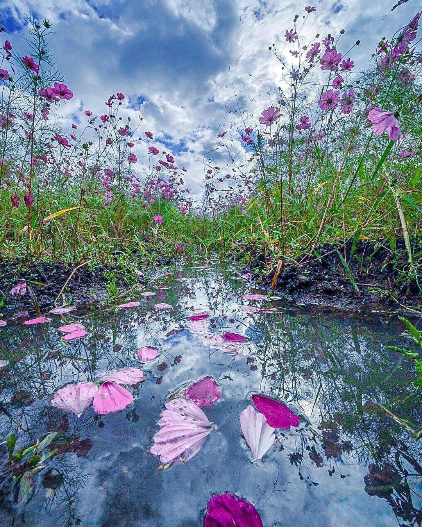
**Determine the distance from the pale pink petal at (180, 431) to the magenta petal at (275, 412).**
about 0.060m

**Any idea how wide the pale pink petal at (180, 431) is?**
about 0.029m

